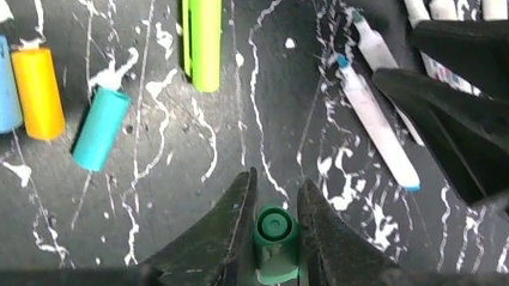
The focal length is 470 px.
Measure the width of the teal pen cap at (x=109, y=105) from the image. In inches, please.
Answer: 0.5 inches.
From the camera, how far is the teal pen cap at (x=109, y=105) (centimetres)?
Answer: 17.4 centimetres.
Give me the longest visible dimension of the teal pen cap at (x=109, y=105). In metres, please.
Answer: 0.032 metres.
